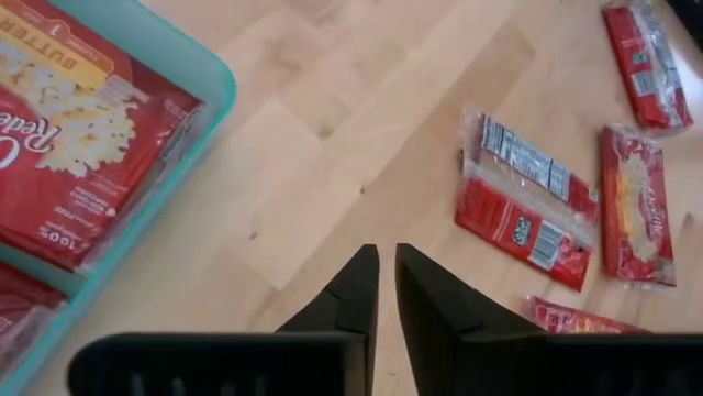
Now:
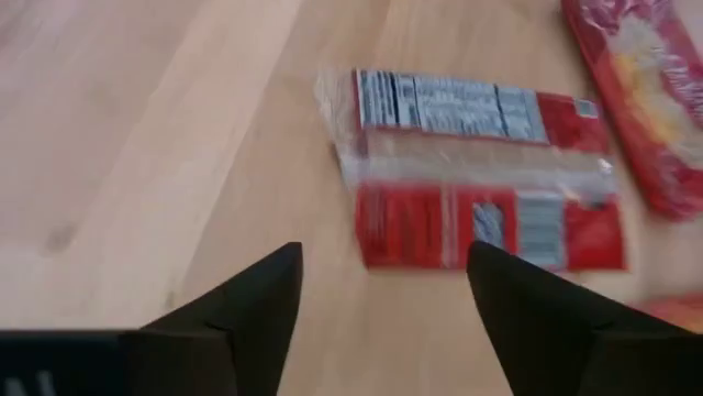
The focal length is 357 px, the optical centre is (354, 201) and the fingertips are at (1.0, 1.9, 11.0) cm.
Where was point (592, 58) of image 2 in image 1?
[607, 168]
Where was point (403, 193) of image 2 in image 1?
[489, 193]
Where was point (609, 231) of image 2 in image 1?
[579, 265]
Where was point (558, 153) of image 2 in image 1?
[571, 211]
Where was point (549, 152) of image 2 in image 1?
[567, 208]
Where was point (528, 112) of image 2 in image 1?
[563, 181]
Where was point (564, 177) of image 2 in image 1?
[568, 224]
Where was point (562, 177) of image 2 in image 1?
[568, 224]
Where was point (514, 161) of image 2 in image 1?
[548, 203]
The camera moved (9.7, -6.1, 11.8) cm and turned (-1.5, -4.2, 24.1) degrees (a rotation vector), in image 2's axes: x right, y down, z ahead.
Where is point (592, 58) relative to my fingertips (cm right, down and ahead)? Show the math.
In image 1: (607, 168)
Lens distortion: small, but there's too little parallax to triangulate reliably
Depth ≈ 23.2 cm
Right of the camera ≈ 15.7 cm
Down from the camera ≈ -9.4 cm
Offset = (right, down, depth) - fingertips = (15.7, -9.4, 23.2) - (1.0, 1.9, 11.0) = (14.7, -11.3, 12.2) cm
Between the fingers? no
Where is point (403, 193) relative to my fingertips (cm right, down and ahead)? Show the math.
In image 1: (489, 193)
Lens distortion: small
With the camera's turn undone = (489, 193) rotated by (1.5, 4.2, -24.1) degrees = (502, 122)
Disparity in x = 502 - 403 = 99 px
Pixels from centre = 502 - 354 = 148 px
Depth = (focal length · move right - pixels from centre · move ahead) / disparity = (357 · 9.7 - 148 · 11.8) / 99 = (3462.9 - 1746.4) / 99 = 1716.5 / 99 = 17.3 cm
Right of the camera = (x - centre x) · depth / focal length = (403 - 354) · 17.3 / 357 = 2.4 cm
Down from the camera = (y - centre y) · depth / focal length = (193 - 201) · 17.3 / 357 = -0.4 cm
Offset = (right, down, depth) - fingertips = (2.4, -0.4, 17.3) - (1.0, 1.9, 11.0) = (1.4, -2.3, 6.3) cm
Between the fingers? no
